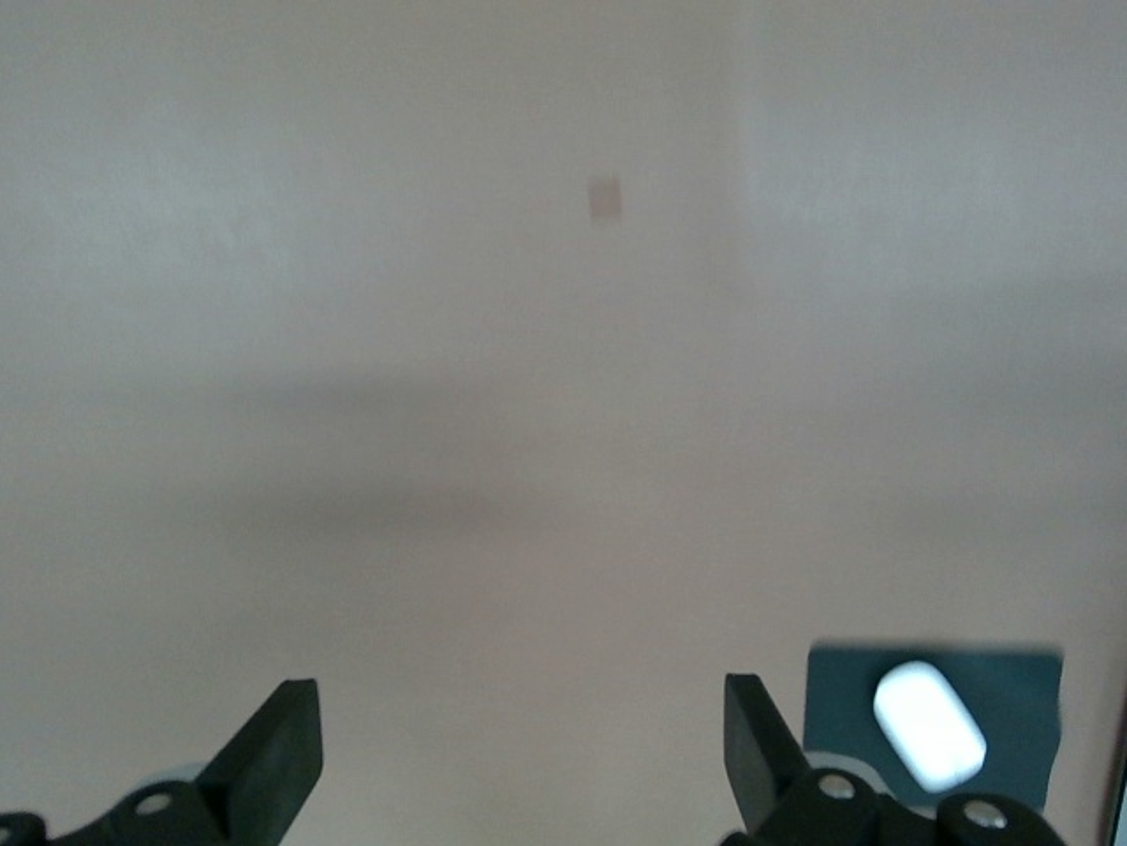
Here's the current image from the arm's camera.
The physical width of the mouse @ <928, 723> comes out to 65mm.
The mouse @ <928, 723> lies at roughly 549mm from the camera.
